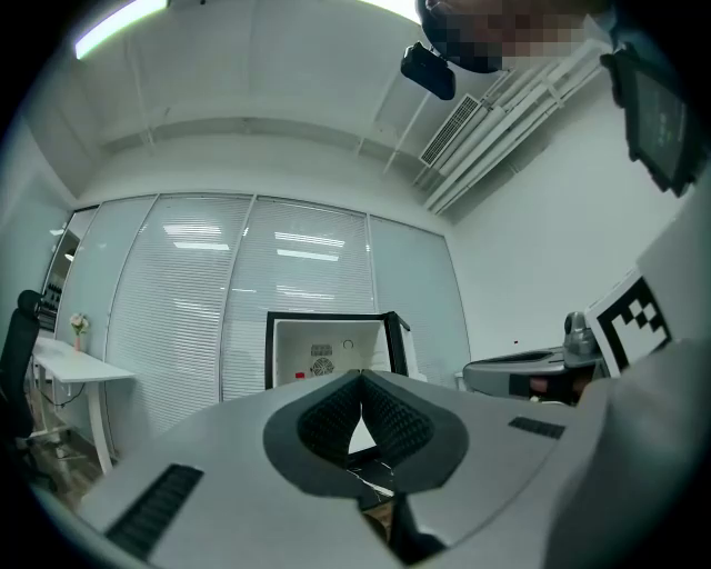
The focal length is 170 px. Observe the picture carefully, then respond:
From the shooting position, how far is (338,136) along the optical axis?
5.713ft

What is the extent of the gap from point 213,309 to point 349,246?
3.749ft

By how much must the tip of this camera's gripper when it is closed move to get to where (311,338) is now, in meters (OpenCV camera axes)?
(-0.201, 0.164, 0.556)

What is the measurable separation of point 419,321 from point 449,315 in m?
0.42

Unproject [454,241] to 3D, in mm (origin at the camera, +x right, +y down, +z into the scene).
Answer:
(1276, -588, 2004)

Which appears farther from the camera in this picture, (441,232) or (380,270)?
(441,232)

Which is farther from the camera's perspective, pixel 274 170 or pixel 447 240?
pixel 447 240

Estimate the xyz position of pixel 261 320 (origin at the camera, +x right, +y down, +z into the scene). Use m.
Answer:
(-0.640, 0.229, 1.012)

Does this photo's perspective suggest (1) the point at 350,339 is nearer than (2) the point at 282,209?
Yes

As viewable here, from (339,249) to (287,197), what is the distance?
2.261 ft

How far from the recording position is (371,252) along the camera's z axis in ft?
4.84

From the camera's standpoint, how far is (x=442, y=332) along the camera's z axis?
1.49 meters

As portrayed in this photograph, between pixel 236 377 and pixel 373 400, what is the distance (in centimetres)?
119.7

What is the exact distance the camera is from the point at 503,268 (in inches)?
55.96

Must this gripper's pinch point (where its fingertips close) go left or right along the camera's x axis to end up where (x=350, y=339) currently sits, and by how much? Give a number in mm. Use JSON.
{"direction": "left", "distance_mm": 42}

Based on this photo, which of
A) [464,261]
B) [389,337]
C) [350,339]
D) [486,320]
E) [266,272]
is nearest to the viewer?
[389,337]

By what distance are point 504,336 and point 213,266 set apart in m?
2.61

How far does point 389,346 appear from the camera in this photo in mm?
572

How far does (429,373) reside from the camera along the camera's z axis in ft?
4.28

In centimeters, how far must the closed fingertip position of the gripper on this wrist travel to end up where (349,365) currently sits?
64.8

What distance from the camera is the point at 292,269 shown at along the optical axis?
3.924 ft

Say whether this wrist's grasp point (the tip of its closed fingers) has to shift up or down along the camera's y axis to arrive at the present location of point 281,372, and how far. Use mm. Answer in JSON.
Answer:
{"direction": "down", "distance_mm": 246}

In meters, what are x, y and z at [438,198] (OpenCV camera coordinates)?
(0.999, -1.099, 1.845)

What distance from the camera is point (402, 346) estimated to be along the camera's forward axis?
56.0cm

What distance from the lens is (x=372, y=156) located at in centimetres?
199.9

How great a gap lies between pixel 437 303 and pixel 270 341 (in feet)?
5.03

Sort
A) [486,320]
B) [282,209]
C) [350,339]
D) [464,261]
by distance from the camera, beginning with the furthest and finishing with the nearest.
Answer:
[464,261] > [486,320] > [282,209] > [350,339]
